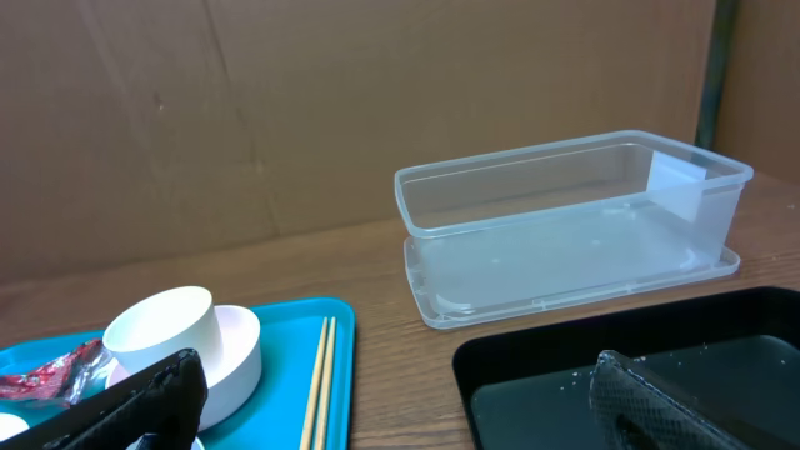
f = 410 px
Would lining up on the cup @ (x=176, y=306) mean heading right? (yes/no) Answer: No
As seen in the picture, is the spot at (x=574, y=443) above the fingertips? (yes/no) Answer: No.
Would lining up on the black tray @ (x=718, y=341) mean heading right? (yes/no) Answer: Yes
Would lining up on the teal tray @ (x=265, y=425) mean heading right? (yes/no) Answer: No
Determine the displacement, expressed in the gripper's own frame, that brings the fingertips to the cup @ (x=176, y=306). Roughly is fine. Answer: The hand-frame displacement from the fingertips to the cup @ (x=176, y=306) is 18 cm left, 13 cm down and 20 cm forward.
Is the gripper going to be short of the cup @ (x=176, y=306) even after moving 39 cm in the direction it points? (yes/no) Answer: No
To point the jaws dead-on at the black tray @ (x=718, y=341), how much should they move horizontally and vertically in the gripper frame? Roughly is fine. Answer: The in-plane displacement from the gripper axis to the black tray @ (x=718, y=341) amounts to 26 cm right and 15 cm down.
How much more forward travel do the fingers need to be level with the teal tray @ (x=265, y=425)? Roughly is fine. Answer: Only counting the approach direction, the teal tray @ (x=265, y=425) is forward of the fingertip plane by 15 cm.
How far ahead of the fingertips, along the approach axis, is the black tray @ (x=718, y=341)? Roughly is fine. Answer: The approach depth from the fingertips to the black tray @ (x=718, y=341) is about 18 cm.
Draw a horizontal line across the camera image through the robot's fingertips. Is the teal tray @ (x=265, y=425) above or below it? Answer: The teal tray @ (x=265, y=425) appears below the robot's fingertips in the camera image.
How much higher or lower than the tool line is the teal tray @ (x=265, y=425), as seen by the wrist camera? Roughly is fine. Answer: Relative to where the jaws point in the wrist view, the teal tray @ (x=265, y=425) is 20 cm down.
